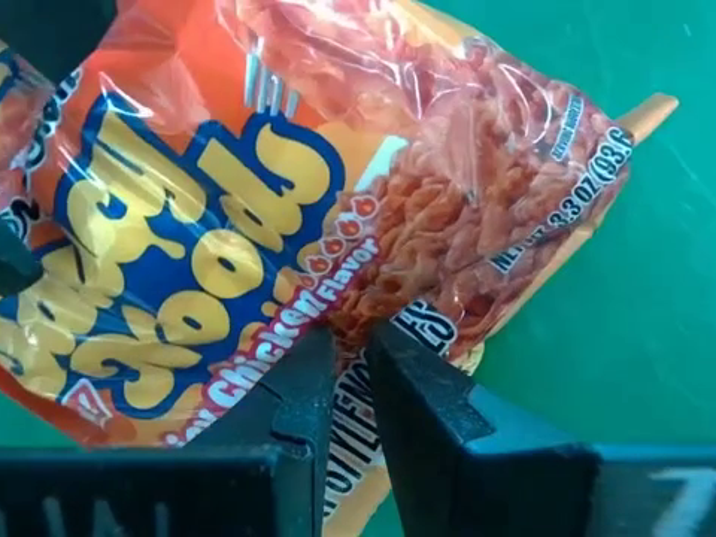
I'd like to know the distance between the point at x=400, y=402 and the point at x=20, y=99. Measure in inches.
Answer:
3.9 in
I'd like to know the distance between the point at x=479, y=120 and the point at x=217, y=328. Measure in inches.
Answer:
2.6 in
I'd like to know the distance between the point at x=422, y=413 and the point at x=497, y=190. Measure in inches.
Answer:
1.7 in
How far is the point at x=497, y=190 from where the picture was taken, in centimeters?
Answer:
9.4 cm
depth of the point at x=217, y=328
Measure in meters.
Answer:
0.098 m
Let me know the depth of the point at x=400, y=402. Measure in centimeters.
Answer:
8.5 cm
